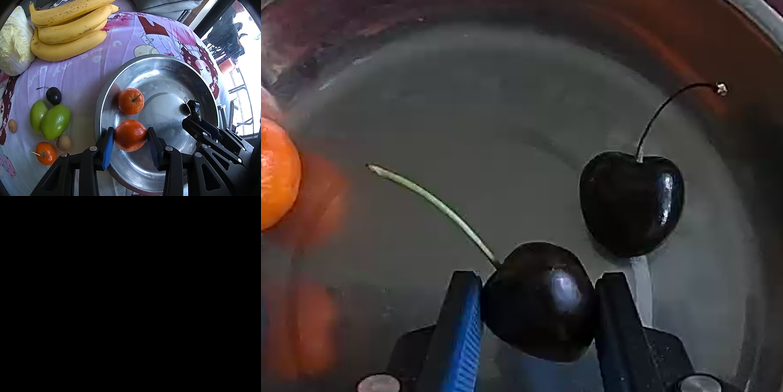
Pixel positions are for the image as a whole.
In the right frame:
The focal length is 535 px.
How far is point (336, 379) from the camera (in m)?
0.146
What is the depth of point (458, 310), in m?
0.104
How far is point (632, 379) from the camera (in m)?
0.083
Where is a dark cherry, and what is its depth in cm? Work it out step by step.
Position in the image: (540, 300)
Opposite edges: (518, 349), (571, 252)
Span in the image = sqrt((571 - 518)**2 + (349 - 252)**2) = 111 px
Actual span ~ 2.4 cm
Distance from the camera = focal length * actual span / span in the image = 535 * 2.4 / 111 = 11.6 cm
